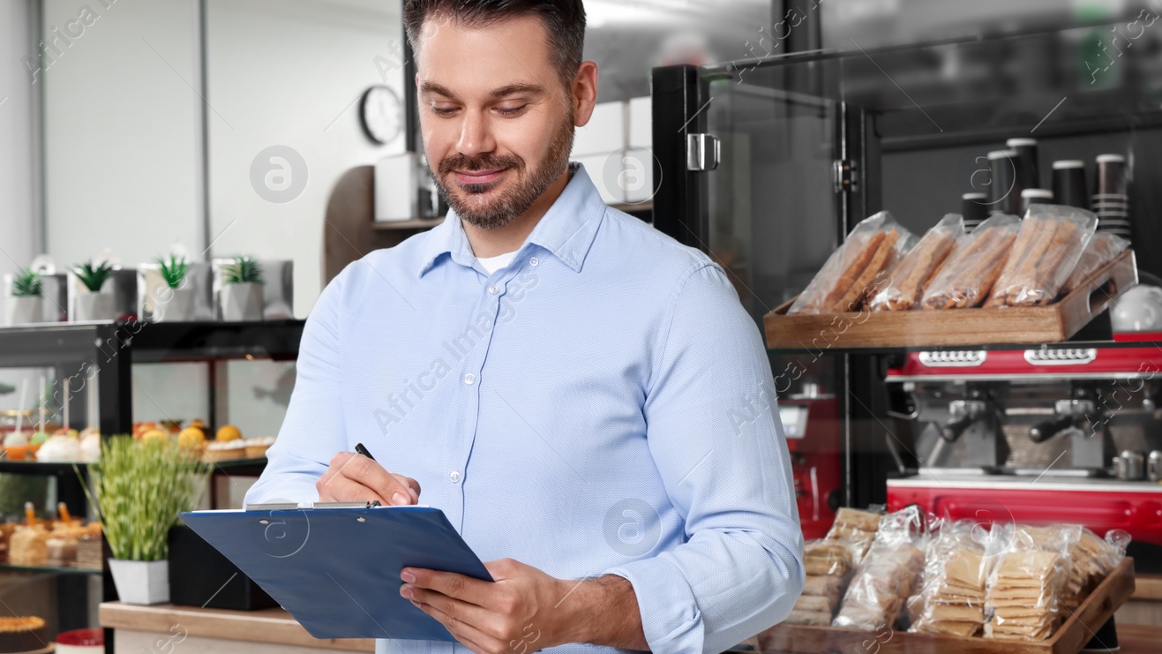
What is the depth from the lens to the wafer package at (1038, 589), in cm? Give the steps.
Edges: (1040, 527), (1017, 639)
Physical size across the view ≈ 15.3 cm
Size in pixels = √((1040 - 1017)² + (639 - 527)²) = 114 px
Focal length ≈ 1340 px
Depth = focal length · physical size / size in pixels = 1340 · 15.3 / 114 = 179.8 cm
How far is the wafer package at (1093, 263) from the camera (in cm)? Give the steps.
Edges: (1059, 295), (1127, 240)
Physical size across the view ≈ 12.1 cm
Size in pixels = √((1127 - 1059)² + (295 - 240)²) = 87 px
Depth = focal length · physical size / size in pixels = 1340 · 12.1 / 87 = 186.4 cm
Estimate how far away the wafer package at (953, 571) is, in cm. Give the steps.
Edges: (948, 521), (948, 635)
Physical size across the view ≈ 15.8 cm
Size in pixels = 635 - 521 = 114 px
Depth = focal length · physical size / size in pixels = 1340 · 15.8 / 114 = 185.7 cm
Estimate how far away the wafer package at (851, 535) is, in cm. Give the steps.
Edges: (877, 512), (854, 565)
Physical size across the view ≈ 8.5 cm
Size in pixels = √((877 - 854)² + (565 - 512)²) = 58 px
Depth = focal length · physical size / size in pixels = 1340 · 8.5 / 58 = 196.4 cm
